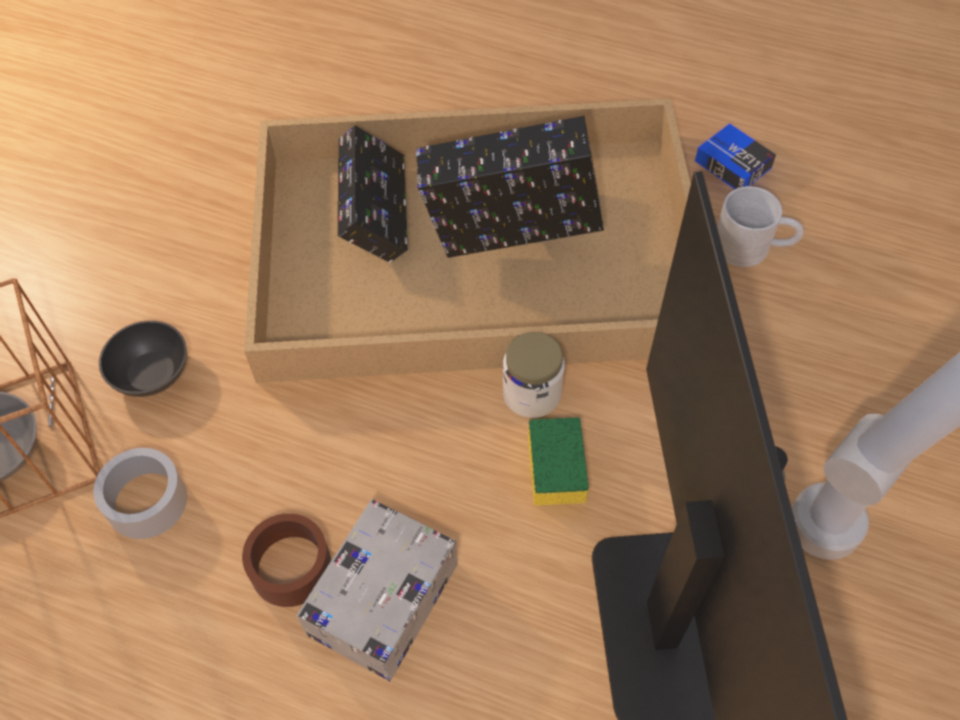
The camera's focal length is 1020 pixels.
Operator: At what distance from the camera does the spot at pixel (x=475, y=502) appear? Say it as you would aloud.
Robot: One hundred twenty-four centimetres.
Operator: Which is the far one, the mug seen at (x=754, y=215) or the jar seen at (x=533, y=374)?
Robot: The mug.
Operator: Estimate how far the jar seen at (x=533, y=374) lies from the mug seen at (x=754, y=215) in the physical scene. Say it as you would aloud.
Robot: Forty-five centimetres.
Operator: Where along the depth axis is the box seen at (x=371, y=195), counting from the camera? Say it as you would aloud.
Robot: One hundred forty-one centimetres.
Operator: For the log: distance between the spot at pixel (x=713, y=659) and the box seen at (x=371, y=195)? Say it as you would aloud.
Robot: Seventy-six centimetres.
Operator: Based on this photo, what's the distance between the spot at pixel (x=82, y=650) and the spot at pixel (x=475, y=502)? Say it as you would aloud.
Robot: Forty-seven centimetres.
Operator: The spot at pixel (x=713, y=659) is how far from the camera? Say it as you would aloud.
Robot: Ninety-eight centimetres.
